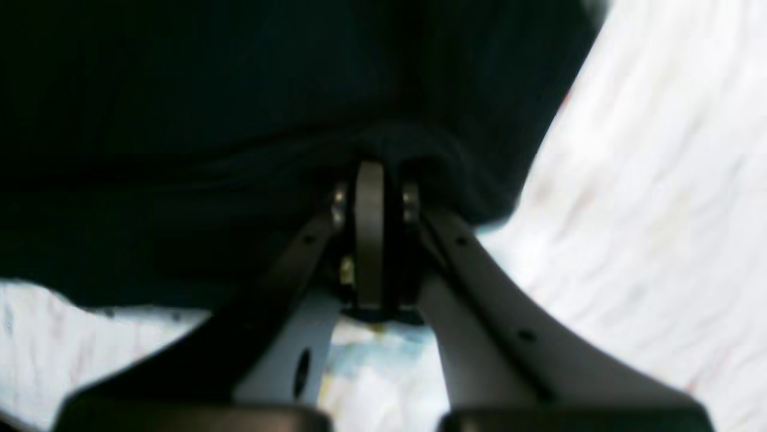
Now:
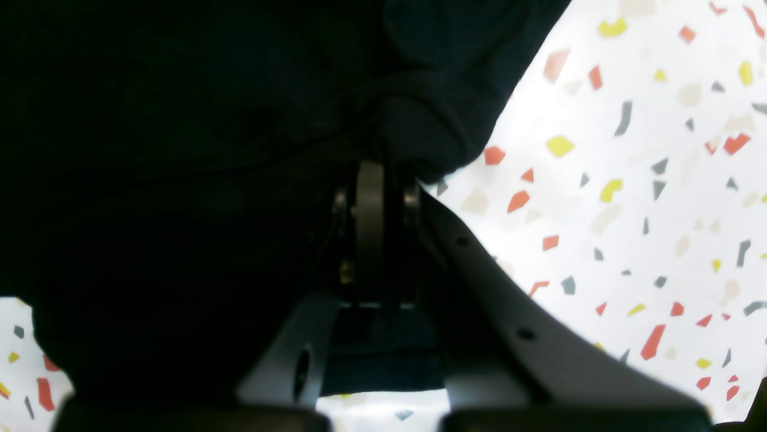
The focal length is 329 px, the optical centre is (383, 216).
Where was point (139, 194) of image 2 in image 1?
[273, 210]
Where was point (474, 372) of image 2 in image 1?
on the gripper
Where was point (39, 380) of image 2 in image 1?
hidden
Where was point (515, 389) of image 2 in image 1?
on the gripper
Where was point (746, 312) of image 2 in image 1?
out of view
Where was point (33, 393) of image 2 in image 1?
hidden
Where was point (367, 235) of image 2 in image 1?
moved
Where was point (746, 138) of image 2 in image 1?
out of view
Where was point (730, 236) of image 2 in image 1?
out of view
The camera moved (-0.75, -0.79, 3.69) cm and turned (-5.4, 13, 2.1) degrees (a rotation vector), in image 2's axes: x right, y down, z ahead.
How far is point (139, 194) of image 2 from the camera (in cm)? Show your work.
In image 1: (273, 210)
Lens distortion: small
Without the rotation = (273, 210) rotated by (5.4, -13, -2.1) degrees = (180, 182)
Parallax in x = 180 − 139 = 41 px
Pixels from centre = 180 − 383 = -203 px
Depth = (focal length × move right − pixels from centre × move ahead) ÷ parallax = (329 × (-0.75) − (-203) × 3.69) ÷ 41 = (-246.75 − (-749.07)) ÷ 41 = 502.32 ÷ 41 = 12.3 cm
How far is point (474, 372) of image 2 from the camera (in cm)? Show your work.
In image 1: it moves with the camera, so can't triangulate
Depth by eye ≈ 6.7 cm
